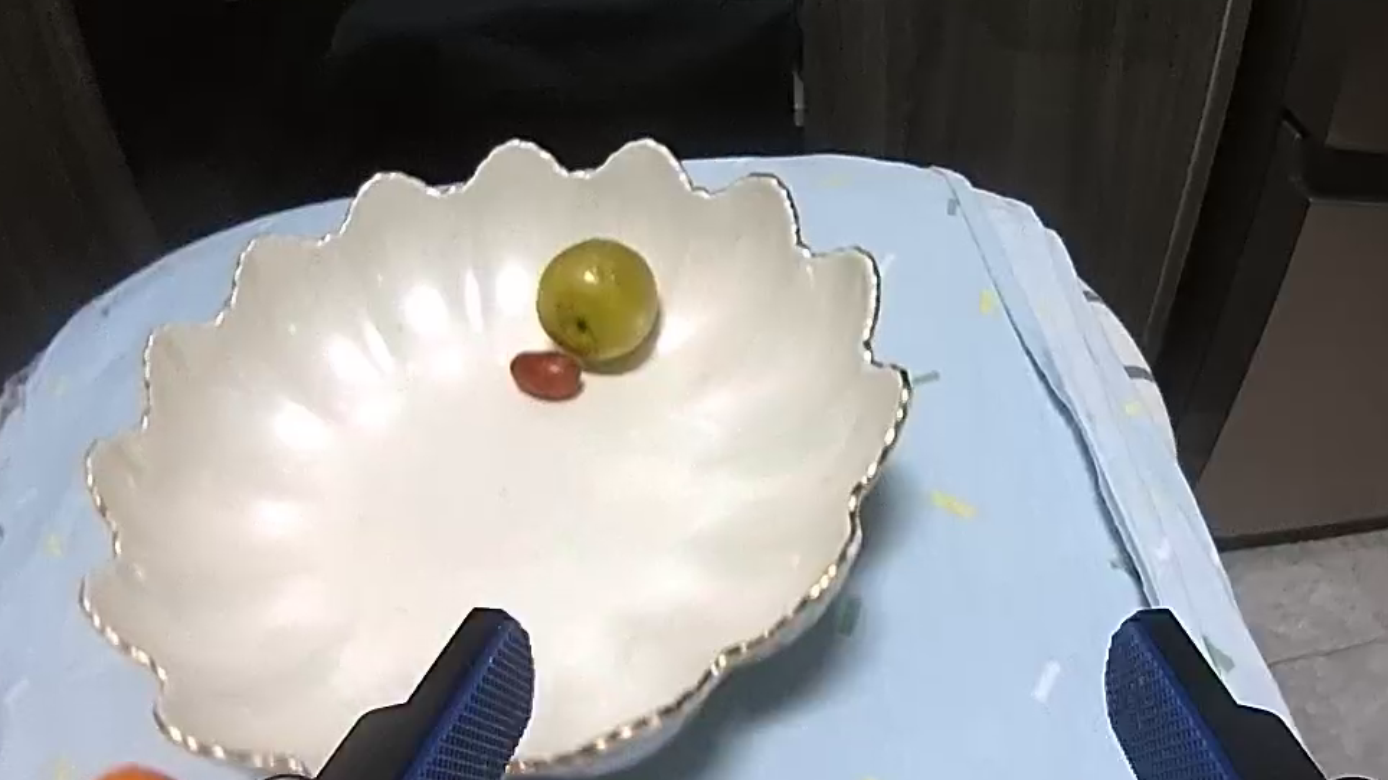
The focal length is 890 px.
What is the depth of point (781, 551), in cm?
26.3
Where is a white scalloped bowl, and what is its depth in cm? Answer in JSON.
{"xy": [339, 474], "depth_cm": 31.2}
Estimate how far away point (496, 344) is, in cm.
36.0
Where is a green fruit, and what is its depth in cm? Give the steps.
Pixel: (602, 305)
Edges: (570, 246), (625, 355)
Apparent size = √((625 − 570)² + (355 − 246)²) = 122 px
Real size ≈ 4.8 cm
Depth = focal length × real size / apparent size = 890 × 4.8 / 122 = 35.0 cm
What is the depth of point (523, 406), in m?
0.34
